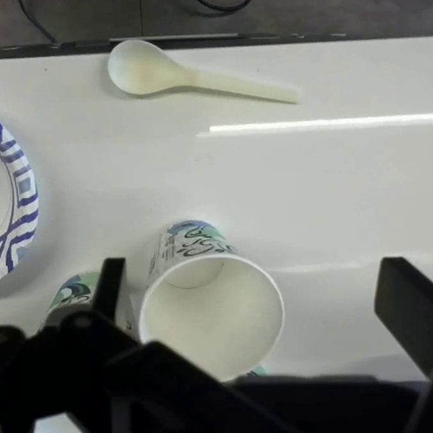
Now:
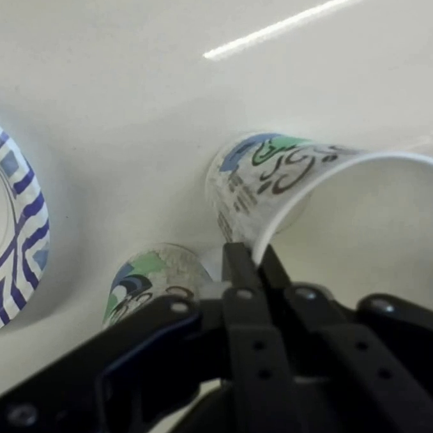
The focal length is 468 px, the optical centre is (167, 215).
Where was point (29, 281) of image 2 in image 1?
[7, 266]
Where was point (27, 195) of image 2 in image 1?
[28, 208]
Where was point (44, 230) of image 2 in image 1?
[30, 235]
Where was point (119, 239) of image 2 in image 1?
[76, 258]
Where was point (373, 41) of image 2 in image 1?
[281, 182]
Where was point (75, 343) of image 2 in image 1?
[18, 324]
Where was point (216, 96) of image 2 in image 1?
[172, 184]
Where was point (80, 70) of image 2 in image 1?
[89, 140]
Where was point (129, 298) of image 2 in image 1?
[72, 296]
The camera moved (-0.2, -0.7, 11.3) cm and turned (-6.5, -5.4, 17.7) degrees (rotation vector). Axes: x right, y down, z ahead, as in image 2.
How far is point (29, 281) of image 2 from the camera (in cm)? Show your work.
Same point in image 1: (7, 266)
Lens distortion: small
With the camera's turn undone = (7, 266) rotated by (6.5, 5.4, -17.7) degrees = (70, 251)
Parallax in x = 70 - 29 = 41 px
Pixels from centre = 70 - 167 = -97 px
Depth = (focal length · move right - pixels from centre · move ahead) / parallax = (468 · (-0.2) - (-97) · 11.3) / 41 = (-93.6 - (-1096.1)) / 41 = 1002.5 / 41 = 24.5 cm
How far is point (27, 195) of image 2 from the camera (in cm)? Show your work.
Same point in image 1: (28, 208)
Lens distortion: small
With the camera's turn undone = (28, 208) rotated by (6.5, 5.4, -17.7) degrees = (70, 191)
Parallax in x = 70 - 27 = 43 px
Pixels from centre = 70 - 167 = -97 px
Depth = (focal length · move right - pixels from centre · move ahead) / parallax = (468 · (-0.2) - (-97) · 11.3) / 43 = (-93.6 - (-1096.1)) / 43 = 1002.5 / 43 = 23.3 cm
